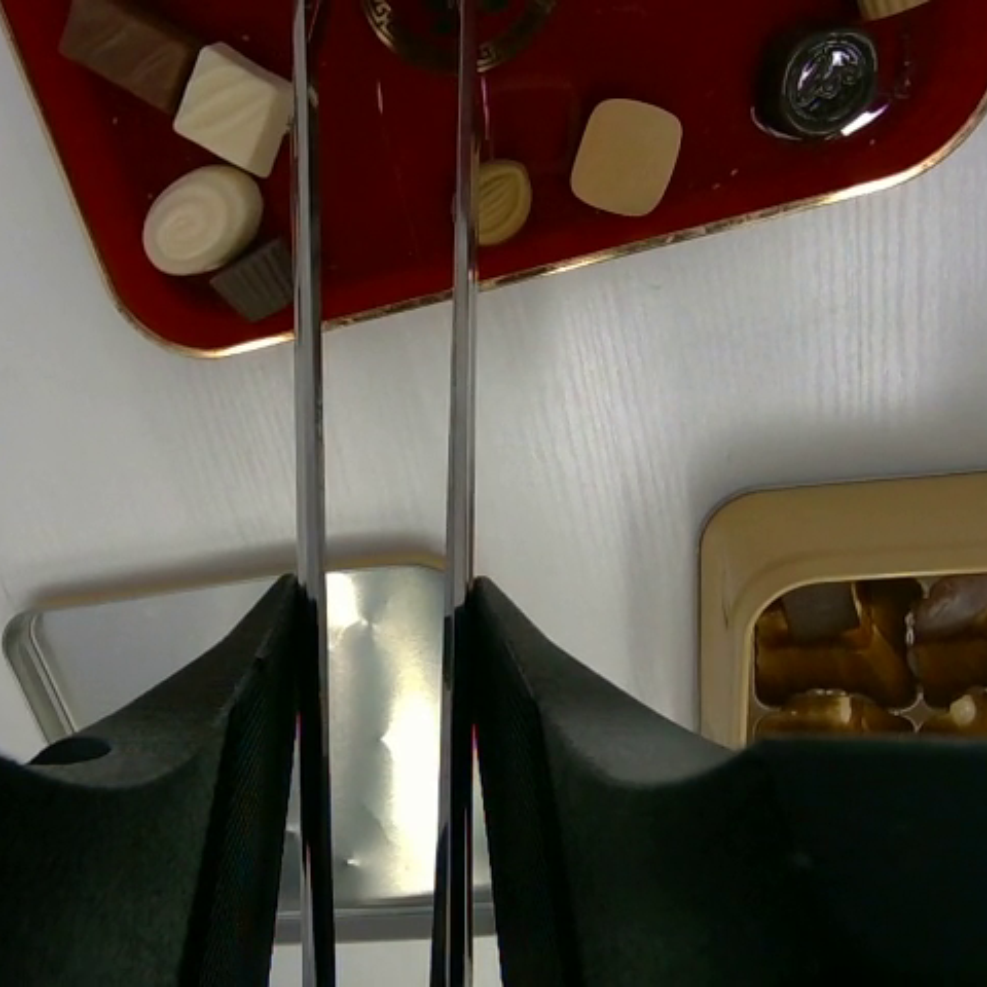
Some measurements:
Q: how far forward must the claw go to be level with the red tray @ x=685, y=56
Reply in plain English.
A: Still 14.0 centimeters.
Q: How far are the pincers' tips from the dark round embossed chocolate @ x=819, y=77? Reply in plain English.
A: About 16.6 centimeters from the dark round embossed chocolate @ x=819, y=77.
Q: how far sideways is the red tray from the tool tip
Reply in plain English.
A: My estimate is 7.8 centimeters to the right.
